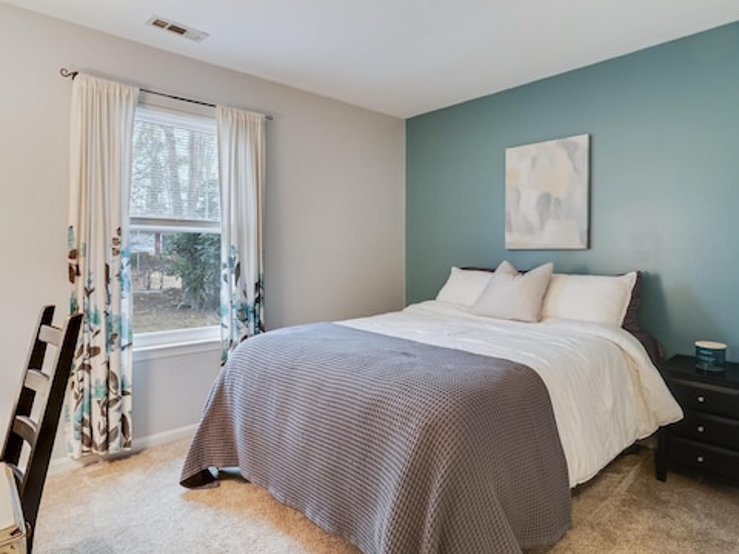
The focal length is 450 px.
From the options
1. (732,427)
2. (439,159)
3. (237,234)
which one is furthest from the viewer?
(439,159)

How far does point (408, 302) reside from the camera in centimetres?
447

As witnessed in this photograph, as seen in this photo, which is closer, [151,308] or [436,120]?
[151,308]

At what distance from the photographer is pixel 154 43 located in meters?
2.81

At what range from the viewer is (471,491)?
4.64 ft

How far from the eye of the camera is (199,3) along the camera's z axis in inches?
91.7

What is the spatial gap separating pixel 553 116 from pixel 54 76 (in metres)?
3.18

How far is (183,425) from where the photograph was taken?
3.10 metres

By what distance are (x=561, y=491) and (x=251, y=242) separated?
7.89ft

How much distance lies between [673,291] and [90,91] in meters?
3.63

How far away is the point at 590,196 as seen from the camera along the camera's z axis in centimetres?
307

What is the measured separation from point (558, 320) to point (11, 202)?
3.11 m

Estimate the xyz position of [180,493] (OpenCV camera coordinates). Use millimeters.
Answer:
(-955, 1094, 2349)

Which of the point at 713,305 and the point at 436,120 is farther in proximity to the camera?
the point at 436,120

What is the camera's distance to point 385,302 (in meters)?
4.32

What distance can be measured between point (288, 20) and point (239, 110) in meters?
0.85

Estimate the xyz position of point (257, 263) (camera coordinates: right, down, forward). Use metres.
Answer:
(-0.79, -0.10, 3.24)

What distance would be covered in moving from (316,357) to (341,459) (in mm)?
470

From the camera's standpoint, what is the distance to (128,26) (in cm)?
259

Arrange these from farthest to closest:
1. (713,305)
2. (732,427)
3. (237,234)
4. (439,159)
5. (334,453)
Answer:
1. (439,159)
2. (237,234)
3. (713,305)
4. (732,427)
5. (334,453)

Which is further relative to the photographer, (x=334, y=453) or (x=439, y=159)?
(x=439, y=159)

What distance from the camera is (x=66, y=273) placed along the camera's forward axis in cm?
259

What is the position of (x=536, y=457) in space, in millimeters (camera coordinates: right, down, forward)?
(611, 659, 1655)
